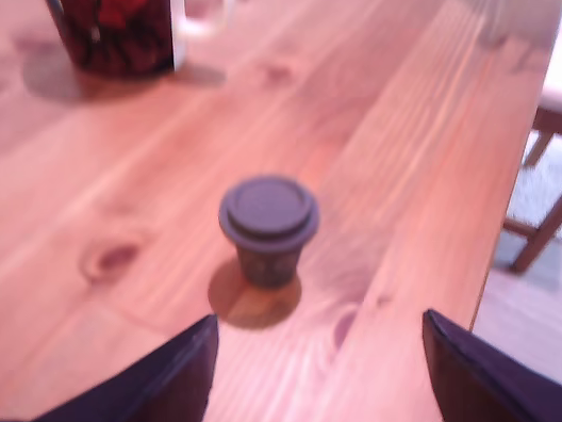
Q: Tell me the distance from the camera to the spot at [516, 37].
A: 0.340 meters
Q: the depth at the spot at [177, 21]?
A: 0.278 meters
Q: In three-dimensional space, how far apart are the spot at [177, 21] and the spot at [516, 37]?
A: 0.235 meters
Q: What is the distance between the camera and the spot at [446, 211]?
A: 0.226 meters
